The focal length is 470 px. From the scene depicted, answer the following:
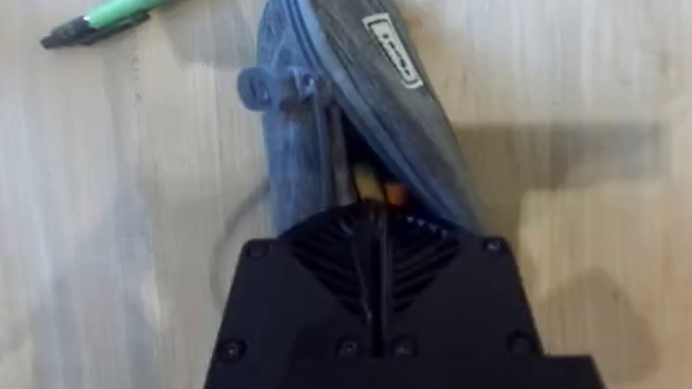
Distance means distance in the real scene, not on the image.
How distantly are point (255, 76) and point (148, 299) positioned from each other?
0.173 metres

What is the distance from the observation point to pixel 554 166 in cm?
24.6

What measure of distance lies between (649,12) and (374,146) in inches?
6.62

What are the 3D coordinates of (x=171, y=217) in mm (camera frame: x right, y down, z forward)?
(-103, 14, 286)

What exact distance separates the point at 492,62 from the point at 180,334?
239mm

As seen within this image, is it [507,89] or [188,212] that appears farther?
[188,212]

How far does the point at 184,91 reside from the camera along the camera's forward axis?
0.912ft

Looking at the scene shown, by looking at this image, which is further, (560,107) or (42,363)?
(42,363)

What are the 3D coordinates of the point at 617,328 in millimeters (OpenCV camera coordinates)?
(146, 72, 247)

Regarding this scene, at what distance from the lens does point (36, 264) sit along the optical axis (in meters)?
0.304

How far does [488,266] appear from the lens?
146mm

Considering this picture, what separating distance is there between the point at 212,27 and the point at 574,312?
25.5 centimetres

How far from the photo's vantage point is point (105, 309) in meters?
0.299

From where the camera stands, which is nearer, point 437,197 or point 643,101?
point 437,197

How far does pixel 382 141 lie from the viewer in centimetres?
18.6

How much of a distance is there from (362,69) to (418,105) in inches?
1.09

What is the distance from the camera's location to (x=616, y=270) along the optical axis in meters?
0.244

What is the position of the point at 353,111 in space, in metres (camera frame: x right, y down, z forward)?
(0.003, -0.032, 0.185)

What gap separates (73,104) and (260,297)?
21.9 cm

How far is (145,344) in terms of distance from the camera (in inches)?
11.68

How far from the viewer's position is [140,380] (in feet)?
0.984

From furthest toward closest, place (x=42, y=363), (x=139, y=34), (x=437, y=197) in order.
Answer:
(x=42, y=363) → (x=139, y=34) → (x=437, y=197)

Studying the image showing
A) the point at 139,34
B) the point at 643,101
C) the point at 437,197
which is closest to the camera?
the point at 437,197
